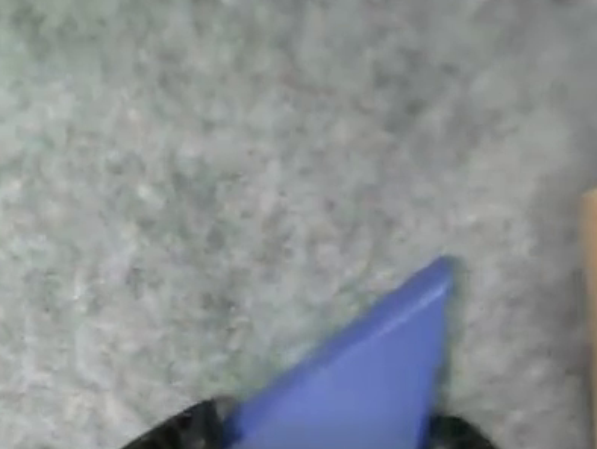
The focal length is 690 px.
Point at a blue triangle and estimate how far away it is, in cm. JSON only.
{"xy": [331, 436], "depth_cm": 12.5}
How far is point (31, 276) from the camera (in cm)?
12.1
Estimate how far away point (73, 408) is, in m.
0.132
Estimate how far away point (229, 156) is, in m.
0.106
